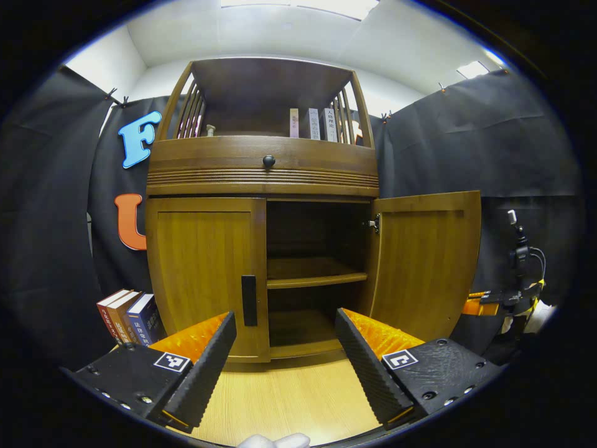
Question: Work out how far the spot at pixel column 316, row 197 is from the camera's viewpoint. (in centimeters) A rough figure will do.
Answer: I'd say 42 centimeters.

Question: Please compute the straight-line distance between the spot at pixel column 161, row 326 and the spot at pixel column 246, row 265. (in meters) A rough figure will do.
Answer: Around 0.43 meters.

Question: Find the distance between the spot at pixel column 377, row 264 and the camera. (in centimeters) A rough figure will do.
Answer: I'd say 43 centimeters.

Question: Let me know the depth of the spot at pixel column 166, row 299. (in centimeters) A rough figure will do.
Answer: It's roughly 35 centimeters from the lens.

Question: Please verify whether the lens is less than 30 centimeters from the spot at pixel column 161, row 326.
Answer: Nope

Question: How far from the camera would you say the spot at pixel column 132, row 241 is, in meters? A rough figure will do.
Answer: I'd say 0.66 meters.

